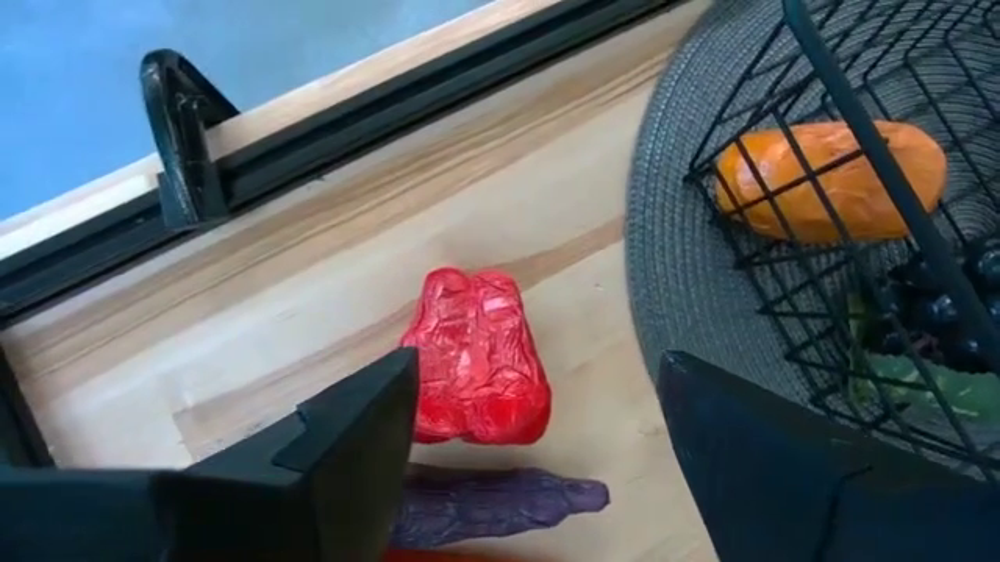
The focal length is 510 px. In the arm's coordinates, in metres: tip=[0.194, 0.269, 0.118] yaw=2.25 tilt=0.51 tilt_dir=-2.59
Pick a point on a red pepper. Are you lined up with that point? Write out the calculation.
Red pepper: pixel (477, 358)
Going straight down, the gripper lands at: (516, 371)
Gap right in the picture ≈ -0.015 m
Gap up in the picture ≈ 0.004 m
Picture right, in the arm's axes = (cos(yaw), sin(yaw)) = (cos(2.25), sin(2.25)) = (-0.628, 0.778)
Picture up, in the arm's axes = (-sin(yaw), cos(yaw)) = (-0.778, -0.628)
Move = gap right × picture right + gap up × picture up = -0.015 × (-0.628, 0.778) + 0.004 × (-0.778, -0.628) = (0.006, -0.014) m
Target = tip + move = (0.194, 0.269) + (0.006, -0.014) = (0.200, 0.255) m
Length of the move = √(0.006² + (-0.014)²) = 0.015 m
Lined up (within 0.02 m)? 0.015 < 0.02, so yes
